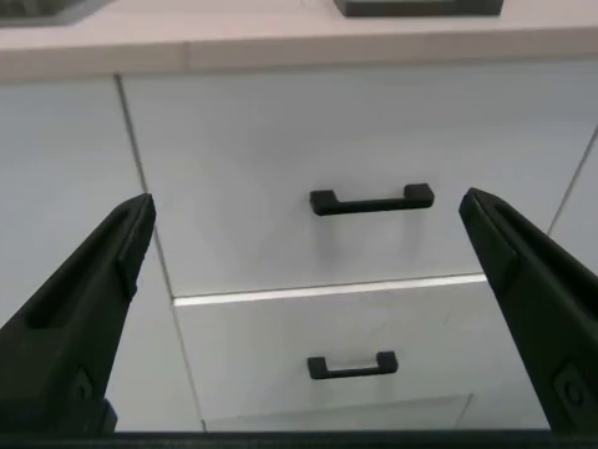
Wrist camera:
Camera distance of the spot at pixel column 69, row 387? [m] 0.073 metres
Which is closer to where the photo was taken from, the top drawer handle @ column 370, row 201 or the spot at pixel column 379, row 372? the top drawer handle @ column 370, row 201
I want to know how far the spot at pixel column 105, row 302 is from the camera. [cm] 9.2 centimetres
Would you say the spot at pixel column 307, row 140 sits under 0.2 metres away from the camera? no
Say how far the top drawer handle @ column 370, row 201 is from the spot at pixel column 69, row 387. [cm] 29.7 centimetres
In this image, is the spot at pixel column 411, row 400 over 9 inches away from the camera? yes
